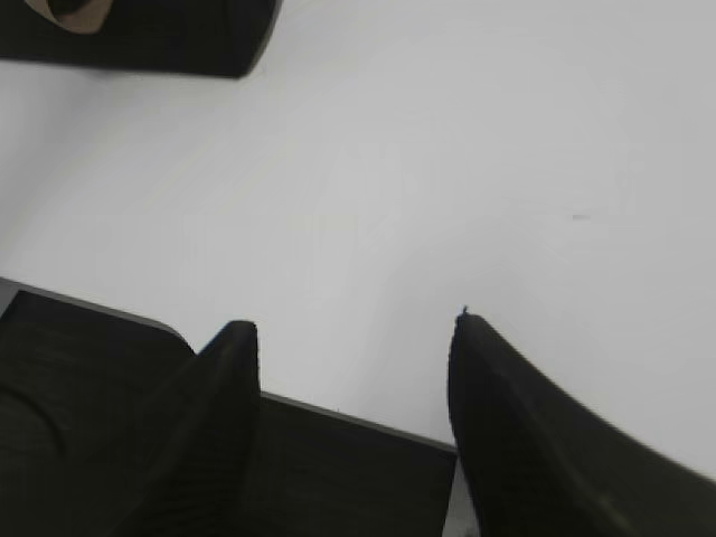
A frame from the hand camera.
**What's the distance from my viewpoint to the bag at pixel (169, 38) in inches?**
17.1 in

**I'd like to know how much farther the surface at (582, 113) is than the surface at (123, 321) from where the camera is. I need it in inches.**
2.9 in

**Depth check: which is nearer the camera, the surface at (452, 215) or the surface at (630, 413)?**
The surface at (630, 413)

